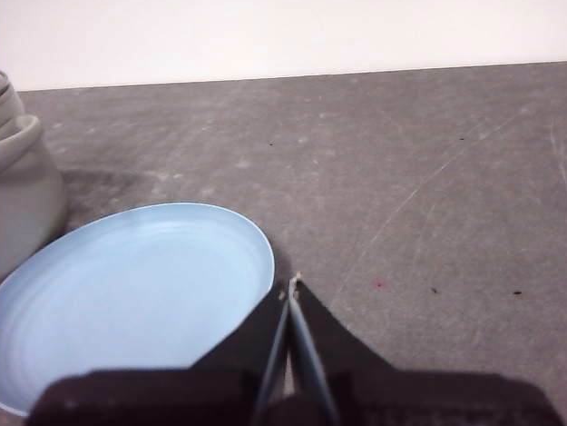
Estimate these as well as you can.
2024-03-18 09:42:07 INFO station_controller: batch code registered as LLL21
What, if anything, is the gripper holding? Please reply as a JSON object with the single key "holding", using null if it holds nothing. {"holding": null}
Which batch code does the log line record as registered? LLL21
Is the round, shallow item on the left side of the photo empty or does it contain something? It is empty.
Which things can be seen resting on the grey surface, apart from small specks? A light blue plate and a partly visible pale container
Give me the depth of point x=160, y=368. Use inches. 10 in
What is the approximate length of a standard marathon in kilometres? About 42.2 kilometres
